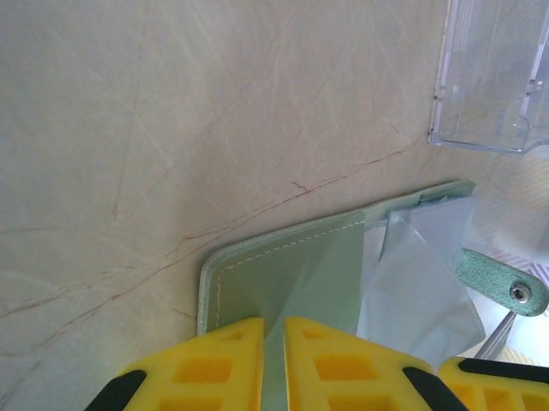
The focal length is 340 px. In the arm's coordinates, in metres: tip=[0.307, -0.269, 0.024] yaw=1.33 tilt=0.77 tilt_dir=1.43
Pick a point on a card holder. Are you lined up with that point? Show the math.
Card holder: at (292, 274)
Where the gripper would land if it went straight down: (268, 330)
Offset right in the image ≈ 0.009 m
Offset up in the image ≈ 0.014 m
Image right, in the arm's axes = (cos(yaw), sin(yaw)) = (cos(1.33), sin(1.33)) = (0.238, 0.971)
Image up, in the arm's axes = (-sin(yaw), cos(yaw)) = (-0.971, 0.238)
Move = offset right × image right + offset up × image up = 0.009 × (0.238, 0.971) + 0.014 × (-0.971, 0.238) = (-0.011, 0.012) m
Goal = tip + move = (0.307, -0.269) + (-0.011, 0.012) = (0.296, -0.257) m
Distance to move = √((-0.011)² + 0.012²) = 0.016 m
Lined up (within 0.02 m)? 0.016 < 0.02, so yes
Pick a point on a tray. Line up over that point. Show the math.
Tray: at (480, 86)
Where the gripper would land if it went straight down: (268, 330)
Offset right in the image ≈ 0.111 m
Offset up in the image ≈ 0.061 m
Image right, in the arm's axes = (cos(yaw), sin(yaw)) = (cos(1.33), sin(1.33)) = (0.238, 0.971)
Image up, in the arm's axes = (-sin(yaw), cos(yaw)) = (-0.971, 0.238)
Move = offset right × image right + offset up × image up = 0.111 × (0.238, 0.971) + 0.061 × (-0.971, 0.238) = (-0.033, 0.122) m
Goal = tip + move = (0.307, -0.269) + (-0.033, 0.122) = (0.274, -0.147) m
Distance to move = √((-0.033)² + 0.122²) = 0.126 m
Lined up before moving (within 0.02 m)? 0.126 ≥ 0.02, so no
